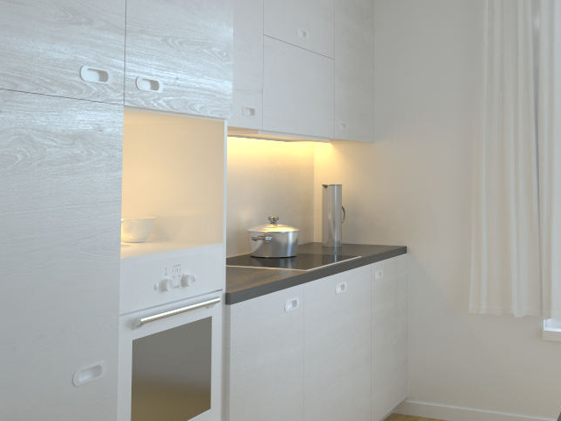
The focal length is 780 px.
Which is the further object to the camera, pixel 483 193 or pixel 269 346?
pixel 483 193

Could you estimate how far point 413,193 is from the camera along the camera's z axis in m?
4.49

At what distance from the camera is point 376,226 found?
181 inches

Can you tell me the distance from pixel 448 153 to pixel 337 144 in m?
0.68

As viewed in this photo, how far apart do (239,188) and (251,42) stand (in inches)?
37.2

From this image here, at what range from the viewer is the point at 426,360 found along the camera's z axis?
4496mm

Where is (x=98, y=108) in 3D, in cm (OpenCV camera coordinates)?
(-49, -27, 208)

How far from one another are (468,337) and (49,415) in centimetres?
290

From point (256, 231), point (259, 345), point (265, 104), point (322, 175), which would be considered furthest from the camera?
point (322, 175)

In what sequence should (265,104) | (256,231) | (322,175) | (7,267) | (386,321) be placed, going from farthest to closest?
(322,175) > (386,321) > (256,231) > (265,104) > (7,267)

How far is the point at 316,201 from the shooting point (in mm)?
4768

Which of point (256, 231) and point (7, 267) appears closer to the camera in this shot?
point (7, 267)

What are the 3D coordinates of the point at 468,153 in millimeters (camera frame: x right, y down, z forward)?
(1059, -321, 4330)

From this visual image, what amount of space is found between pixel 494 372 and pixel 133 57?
2961 mm

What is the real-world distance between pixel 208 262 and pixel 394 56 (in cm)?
234

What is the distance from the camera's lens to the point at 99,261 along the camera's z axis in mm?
2112

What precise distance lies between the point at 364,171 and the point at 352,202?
0.20 m

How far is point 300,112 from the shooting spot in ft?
12.0

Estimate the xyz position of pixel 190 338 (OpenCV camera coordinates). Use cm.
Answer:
(-29, 41, 256)

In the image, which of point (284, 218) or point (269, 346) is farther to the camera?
point (284, 218)

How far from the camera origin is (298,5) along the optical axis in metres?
3.62

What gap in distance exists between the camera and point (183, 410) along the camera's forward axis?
8.32ft

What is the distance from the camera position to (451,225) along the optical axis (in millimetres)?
4394
